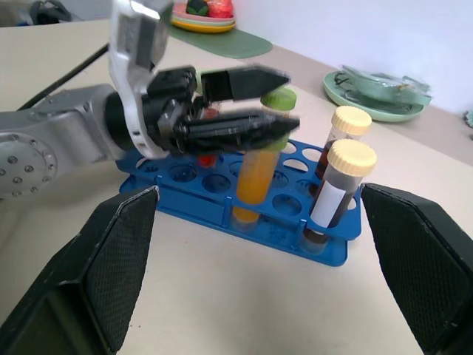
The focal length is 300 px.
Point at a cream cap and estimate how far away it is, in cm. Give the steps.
Position in the image: (353, 158)
Edges: (331, 147), (373, 168)
Size in the image = sqrt((373 - 331)**2 + (168 - 147)**2) = 47 px
True size ~ 3.3 cm
Depth = focal length * true size / size in the image = 300 * 3.3 / 47 = 21.1 cm
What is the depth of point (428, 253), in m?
0.07
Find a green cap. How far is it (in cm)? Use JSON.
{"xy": [281, 99], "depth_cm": 26.4}
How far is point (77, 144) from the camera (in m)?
0.22
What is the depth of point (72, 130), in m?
0.21
